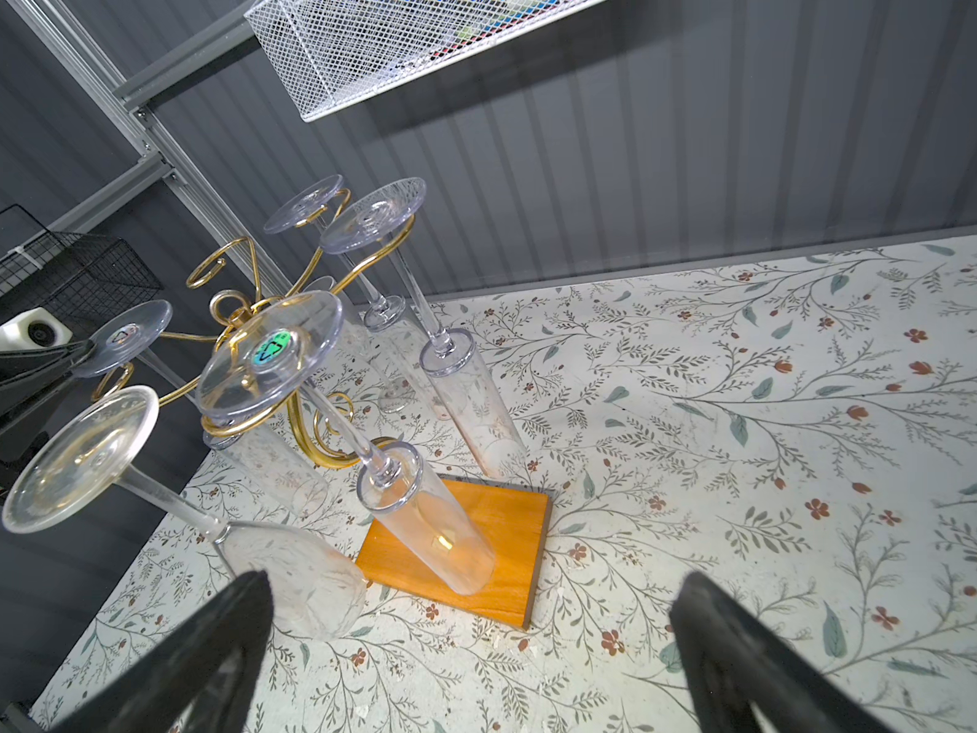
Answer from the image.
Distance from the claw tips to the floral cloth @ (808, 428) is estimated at 0.45 m.
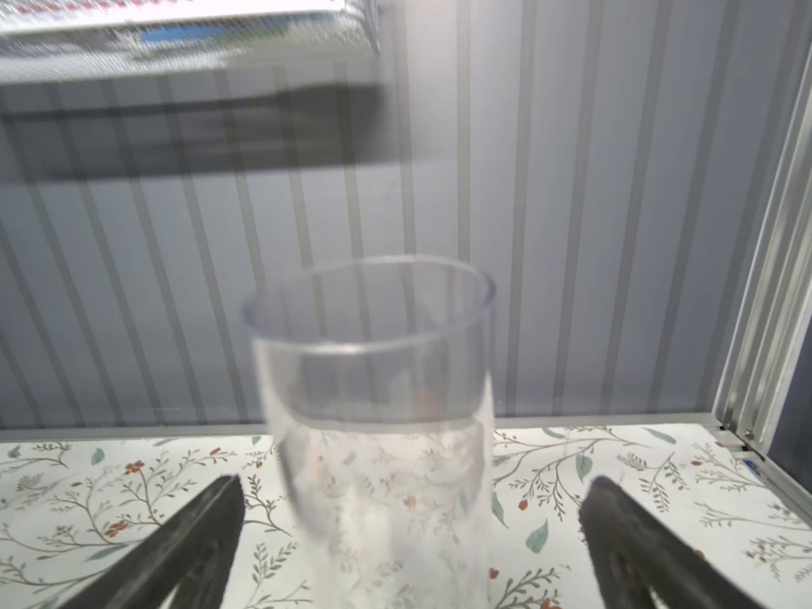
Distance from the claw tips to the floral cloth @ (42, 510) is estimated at 0.44 m.
